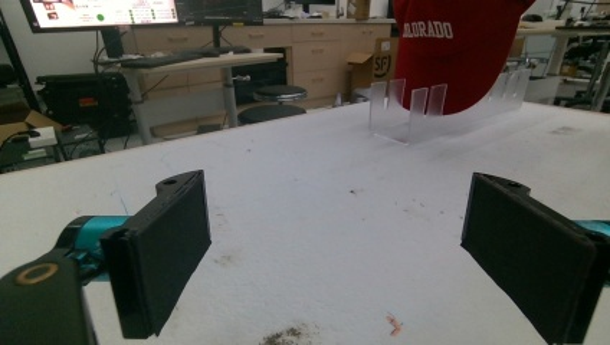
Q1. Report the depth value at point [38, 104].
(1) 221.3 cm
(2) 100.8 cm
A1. 1

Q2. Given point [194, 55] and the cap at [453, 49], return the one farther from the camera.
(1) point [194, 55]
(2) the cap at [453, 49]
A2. 1

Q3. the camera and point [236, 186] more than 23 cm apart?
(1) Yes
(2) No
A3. 1

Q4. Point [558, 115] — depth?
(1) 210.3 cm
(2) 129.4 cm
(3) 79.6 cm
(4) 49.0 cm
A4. 4

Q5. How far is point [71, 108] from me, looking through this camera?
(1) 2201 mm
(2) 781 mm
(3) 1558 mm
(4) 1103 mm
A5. 1

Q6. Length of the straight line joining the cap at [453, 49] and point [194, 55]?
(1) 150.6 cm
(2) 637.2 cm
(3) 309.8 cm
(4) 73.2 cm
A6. 1

